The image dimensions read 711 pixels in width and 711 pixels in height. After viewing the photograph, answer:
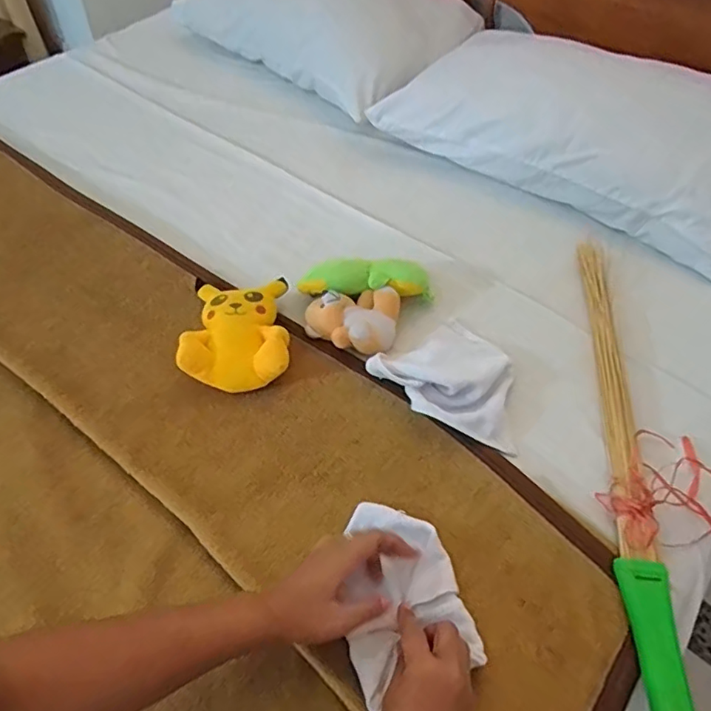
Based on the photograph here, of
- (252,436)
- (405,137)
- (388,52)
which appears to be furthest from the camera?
(388,52)

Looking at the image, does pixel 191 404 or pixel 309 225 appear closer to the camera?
pixel 191 404

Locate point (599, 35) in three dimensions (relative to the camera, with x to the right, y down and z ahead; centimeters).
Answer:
(51.4, -67.2, 118.2)

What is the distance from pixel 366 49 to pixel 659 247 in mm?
684

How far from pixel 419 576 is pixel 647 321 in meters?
0.51

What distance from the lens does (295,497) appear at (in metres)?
0.60

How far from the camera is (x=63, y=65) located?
1.37 m

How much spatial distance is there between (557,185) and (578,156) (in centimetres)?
5.2

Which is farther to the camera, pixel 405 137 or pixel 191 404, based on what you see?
pixel 405 137

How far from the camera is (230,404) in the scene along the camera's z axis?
684 millimetres

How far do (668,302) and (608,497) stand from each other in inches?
14.37

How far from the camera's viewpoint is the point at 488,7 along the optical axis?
1.26 m

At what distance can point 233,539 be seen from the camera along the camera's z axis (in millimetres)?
569

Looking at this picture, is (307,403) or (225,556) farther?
(307,403)

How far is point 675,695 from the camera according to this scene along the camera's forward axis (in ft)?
1.56

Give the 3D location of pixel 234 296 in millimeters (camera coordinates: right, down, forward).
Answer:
(-159, -77, 740)

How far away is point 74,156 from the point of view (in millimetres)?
1500

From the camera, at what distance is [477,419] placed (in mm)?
640

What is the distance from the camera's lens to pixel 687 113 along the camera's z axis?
0.81m

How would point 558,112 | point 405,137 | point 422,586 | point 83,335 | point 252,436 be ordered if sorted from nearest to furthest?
point 422,586, point 252,436, point 83,335, point 558,112, point 405,137

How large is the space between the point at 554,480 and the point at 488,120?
62.3 cm

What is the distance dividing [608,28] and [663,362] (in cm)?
80.1

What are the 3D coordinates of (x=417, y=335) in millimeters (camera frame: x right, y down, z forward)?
(84, -28, 764)
